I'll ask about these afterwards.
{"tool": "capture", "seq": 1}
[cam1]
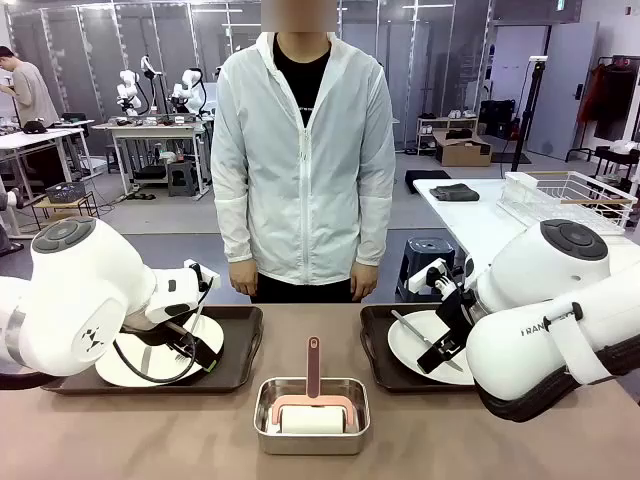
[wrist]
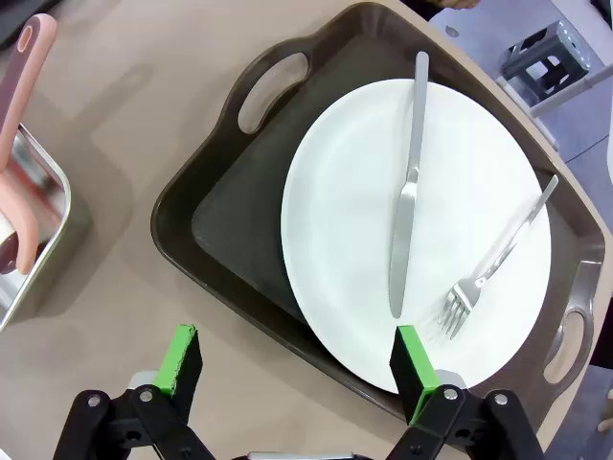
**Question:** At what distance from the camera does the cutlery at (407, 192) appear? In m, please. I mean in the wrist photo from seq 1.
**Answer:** about 0.259 m

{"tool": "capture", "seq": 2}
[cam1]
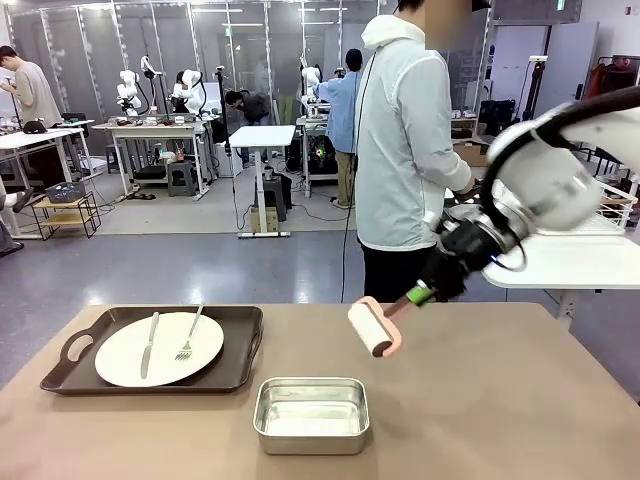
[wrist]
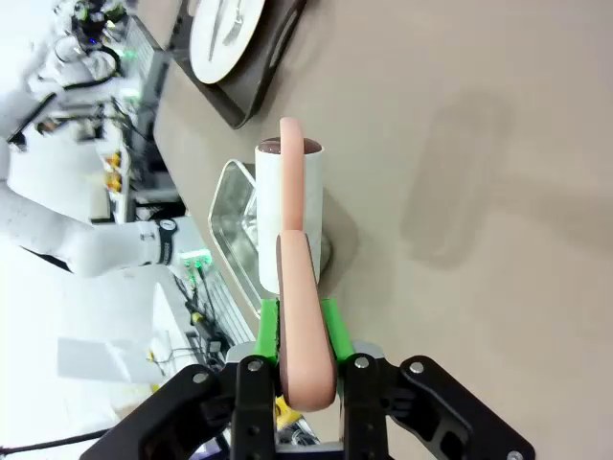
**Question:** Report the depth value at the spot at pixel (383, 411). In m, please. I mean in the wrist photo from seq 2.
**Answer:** about 0.085 m

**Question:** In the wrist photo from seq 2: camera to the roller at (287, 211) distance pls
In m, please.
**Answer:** about 0.174 m

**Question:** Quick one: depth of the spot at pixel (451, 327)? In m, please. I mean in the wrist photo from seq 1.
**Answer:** about 0.251 m

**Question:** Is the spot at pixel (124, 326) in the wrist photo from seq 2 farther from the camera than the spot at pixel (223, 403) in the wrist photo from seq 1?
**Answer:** yes

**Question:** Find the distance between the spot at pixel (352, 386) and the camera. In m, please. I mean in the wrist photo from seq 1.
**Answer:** about 0.219 m

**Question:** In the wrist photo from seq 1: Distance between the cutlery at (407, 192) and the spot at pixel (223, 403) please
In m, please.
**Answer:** about 0.209 m

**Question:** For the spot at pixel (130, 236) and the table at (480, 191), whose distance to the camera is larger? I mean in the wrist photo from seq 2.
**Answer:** the spot at pixel (130, 236)

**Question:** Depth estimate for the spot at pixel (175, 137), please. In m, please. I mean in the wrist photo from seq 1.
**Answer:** about 0.242 m

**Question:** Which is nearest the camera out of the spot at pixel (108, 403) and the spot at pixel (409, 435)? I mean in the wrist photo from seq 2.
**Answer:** the spot at pixel (409, 435)

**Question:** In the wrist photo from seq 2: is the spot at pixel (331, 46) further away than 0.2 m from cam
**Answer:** yes

